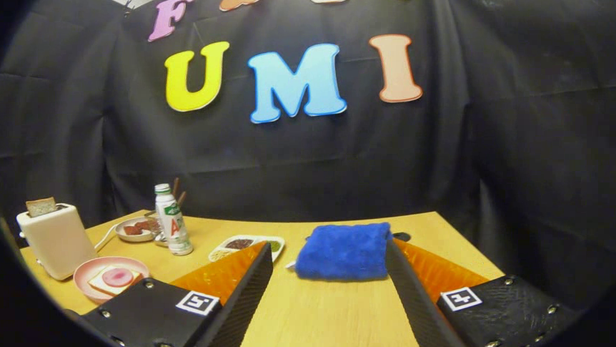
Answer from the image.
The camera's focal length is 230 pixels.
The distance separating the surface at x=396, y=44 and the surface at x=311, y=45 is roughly 25.0 centimeters.
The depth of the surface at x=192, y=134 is 68.0 centimeters.
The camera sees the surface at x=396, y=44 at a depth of 53.1 centimeters.
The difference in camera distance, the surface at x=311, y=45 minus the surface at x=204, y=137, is -9.4 centimeters.
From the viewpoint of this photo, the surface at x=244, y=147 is 65.8 centimeters away.
